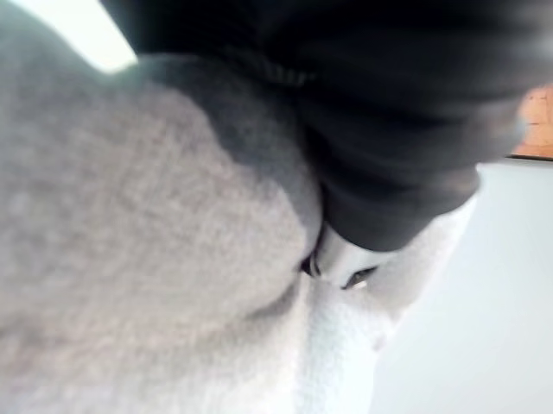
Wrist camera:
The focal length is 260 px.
### Tell me if the spot at (372, 363) is nearer to the camera than 0.06 m.
Nope.

### how far the spot at (204, 70) from the spot at (118, 137)
(in m)
0.025 m.

### Which is at less depth: the spot at (411, 269) or the spot at (206, 221)?
The spot at (206, 221).

### How far is it from the spot at (382, 346) over to the grey cloth at (129, 259), in m?
0.099 m.

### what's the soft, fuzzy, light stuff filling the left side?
it looks like a bunched-up piece of grey fabric.

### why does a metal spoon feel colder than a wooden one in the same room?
metal conducts heat away from your hand faster than wood does, so it feels colder.

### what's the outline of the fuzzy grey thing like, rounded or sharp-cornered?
it's rounded, with a soft bulging edge.

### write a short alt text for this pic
a blurry close-up of a dark ribbed object pressed up against soft grey fabric.

